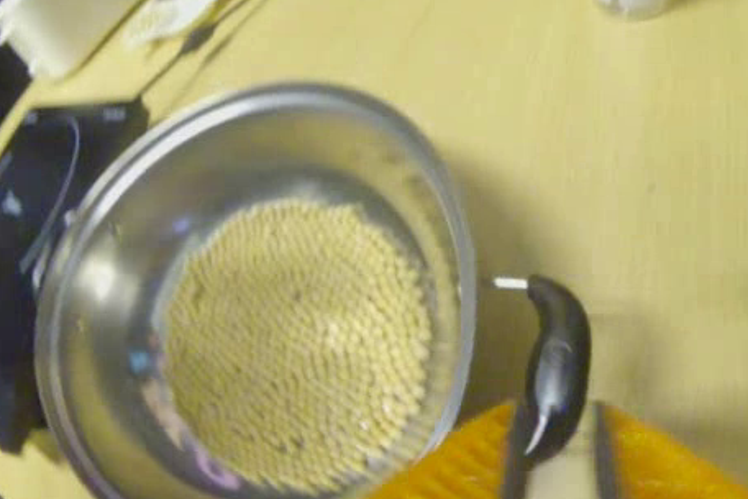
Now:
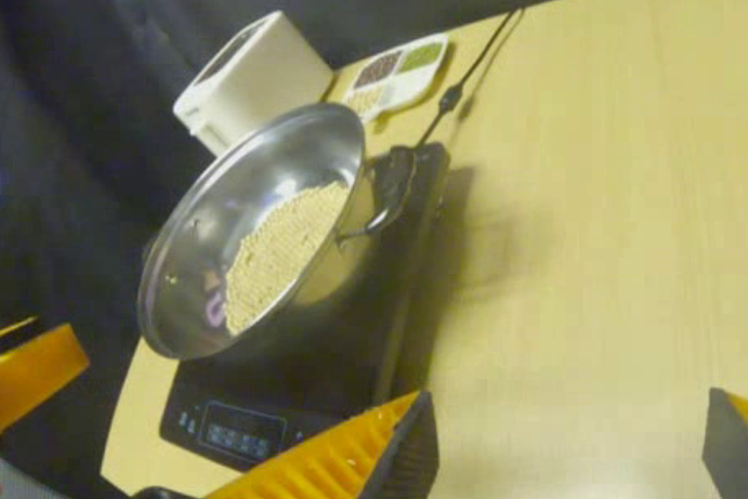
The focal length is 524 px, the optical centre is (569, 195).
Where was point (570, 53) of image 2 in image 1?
[339, 3]
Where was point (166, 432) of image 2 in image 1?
out of view
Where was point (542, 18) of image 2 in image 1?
out of view
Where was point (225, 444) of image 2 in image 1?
out of view
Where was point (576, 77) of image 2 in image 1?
[323, 37]
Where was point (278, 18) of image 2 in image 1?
out of view
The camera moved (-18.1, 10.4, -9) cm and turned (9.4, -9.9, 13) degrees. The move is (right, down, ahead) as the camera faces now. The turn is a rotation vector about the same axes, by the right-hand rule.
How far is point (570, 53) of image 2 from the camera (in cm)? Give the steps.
In image 1: (339, 3)
Lens distortion: too large to triangulate
Depth by eye ≈ 61.3 cm
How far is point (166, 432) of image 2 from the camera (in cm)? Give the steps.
In image 1: out of view, so can't triangulate
Depth by eye ≈ 33.2 cm
